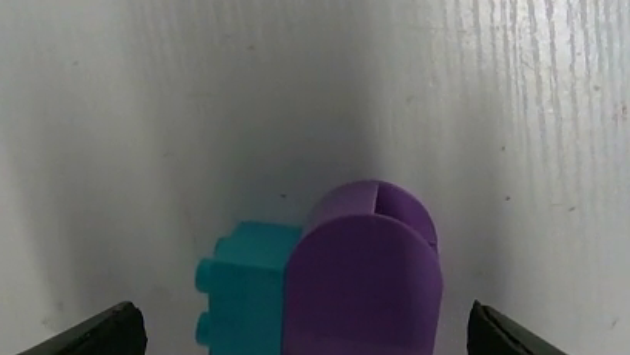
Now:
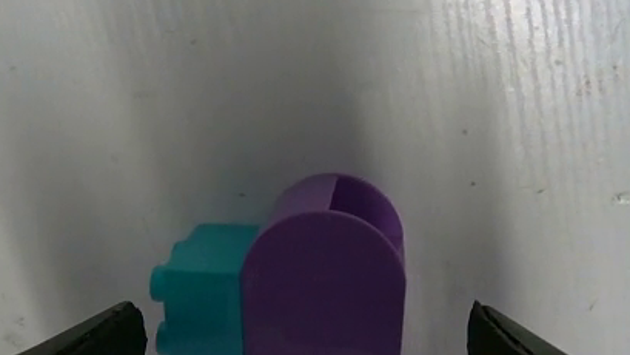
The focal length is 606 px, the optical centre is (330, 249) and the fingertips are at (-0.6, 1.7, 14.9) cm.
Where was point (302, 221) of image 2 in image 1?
[348, 223]
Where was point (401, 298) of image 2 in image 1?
[438, 302]
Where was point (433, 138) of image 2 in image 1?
[473, 152]
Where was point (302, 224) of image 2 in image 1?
[348, 225]
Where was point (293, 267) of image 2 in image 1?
[336, 266]
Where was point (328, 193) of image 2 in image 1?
[372, 198]
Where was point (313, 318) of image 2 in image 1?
[352, 316]
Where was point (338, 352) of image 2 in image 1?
[373, 349]
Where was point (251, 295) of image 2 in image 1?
[293, 291]
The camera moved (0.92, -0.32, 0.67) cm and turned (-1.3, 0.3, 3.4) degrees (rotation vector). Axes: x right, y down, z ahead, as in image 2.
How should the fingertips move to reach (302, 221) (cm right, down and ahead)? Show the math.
Same point in image 1: (348, 223)
Lens distortion: small
Corrected for the turn = (348, 223) rotated by (1.3, -0.3, -3.4) degrees = (343, 208)
Parallax in x = 343 − 302 = 41 px
Pixels from centre = 343 − 330 = 13 px
Depth = (focal length × move right − pixels from centre × move ahead) ÷ parallax = (606 × 0.92 − 13 × 0.67) ÷ 41 = (557.52 − 8.71) ÷ 41 = 548.81 ÷ 41 = 13.4 cm
Right of the camera = (x − centre x) × depth ÷ focal length = (302 − 330) × 13.4 ÷ 606 = -0.6 cm
Down from the camera = (y − centre y) × depth ÷ focal length = (221 − 249) × 13.4 ÷ 606 = -0.6 cm
Offset = (right, down, depth) − fingertips = (-0.6, -0.6, 13.4) − (-0.6, 1.7, 14.9) = (0.0, -2.3, -1.5) cm
If I closed now, would that point be between the fingertips? no
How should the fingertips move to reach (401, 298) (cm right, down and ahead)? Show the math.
Same point in image 1: (438, 302)
Lens distortion: small
Corrected for the turn = (438, 302) rotated by (1.3, -0.3, -3.4) degrees = (437, 282)
Parallax in x = 437 − 401 = 36 px
Pixels from centre = 437 − 330 = 107 px
Depth = (focal length × move right − pixels from centre × move ahead) ÷ parallax = (606 × 0.92 − 107 × 0.67) ÷ 36 = (557.52 − 71.69) ÷ 36 = 485.83 ÷ 36 = 13.5 cm
Right of the camera = (x − centre x) × depth ÷ focal length = (401 − 330) × 13.5 ÷ 606 = 1.6 cm
Down from the camera = (y − centre y) × depth ÷ focal length = (298 − 249) × 13.5 ÷ 606 = 1.1 cm
Offset = (right, down, depth) − fingertips = (1.6, 1.1, 13.5) − (-0.6, 1.7, 14.9) = (2.2, -0.6, -1.4) cm
If I closed now, would that point be between the fingertips? maybe
